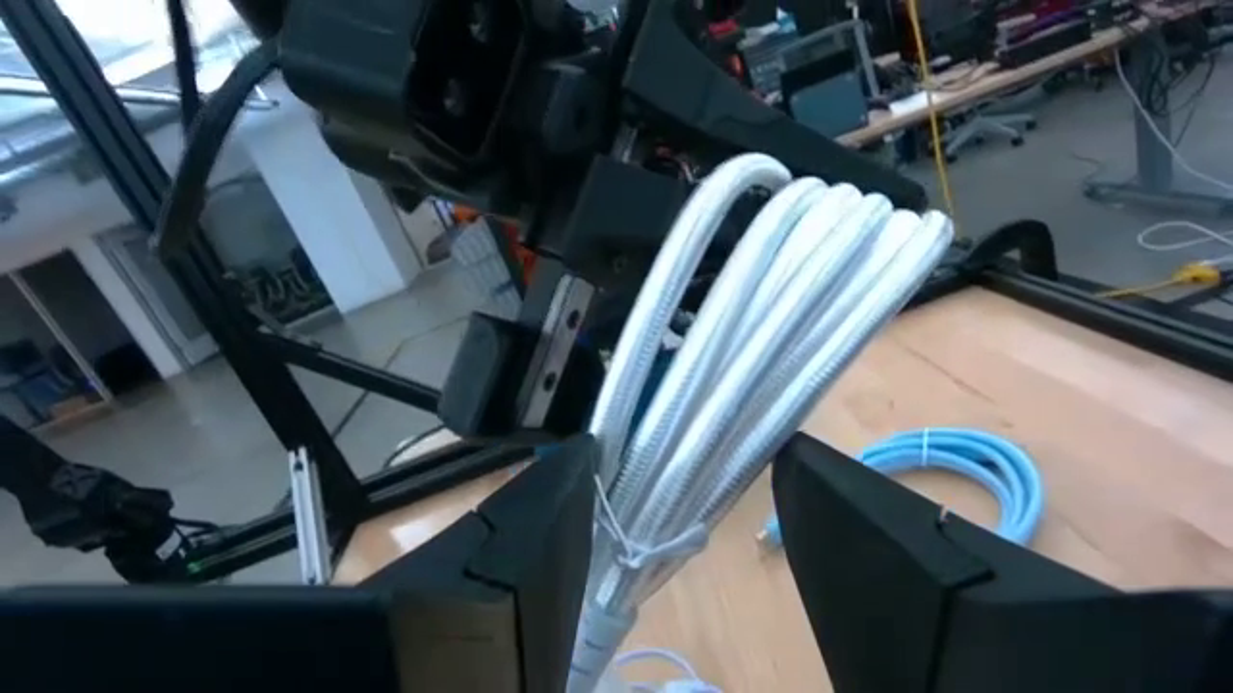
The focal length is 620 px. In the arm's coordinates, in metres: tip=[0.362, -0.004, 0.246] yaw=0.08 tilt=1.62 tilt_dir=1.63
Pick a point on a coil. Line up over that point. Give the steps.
Coil: pixel (773, 307)
Where the gripper would land: (679, 452)
Offset right in the picture ≈ 0.023 m
Offset up in the picture ≈ 0.000 m
Picture right, in the arm's axes = (cos(yaw), sin(yaw)) = (cos(0.08), sin(0.08)) = (0.997, 0.080)
Picture up, in the arm's axes = (-sin(yaw), cos(yaw)) = (-0.080, 0.997)
Move = offset right × picture right + offset up × picture up = 0.023 × (0.997, 0.080) + 0.000 × (-0.080, 0.997) = (0.023, 0.002) m
New position = tip + move = (0.362, -0.004) + (0.023, 0.002) = (0.385, -0.002) m
Distance to move = √(0.023² + 0.002²) = 0.023 m
Already lined up (within 0.02 m)? 0.023 ≥ 0.02, so no
